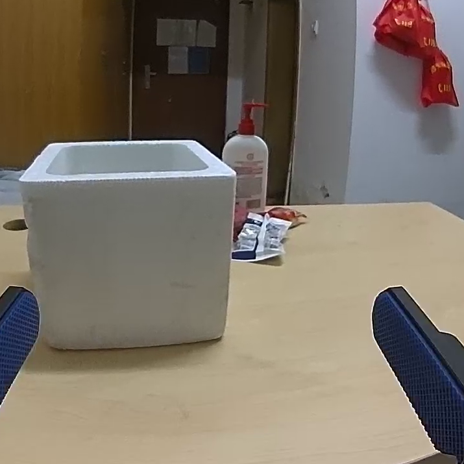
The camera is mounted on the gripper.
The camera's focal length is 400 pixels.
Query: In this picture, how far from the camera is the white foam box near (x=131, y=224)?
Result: That's 30.8 centimeters.
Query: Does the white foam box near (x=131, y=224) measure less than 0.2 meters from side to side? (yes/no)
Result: yes
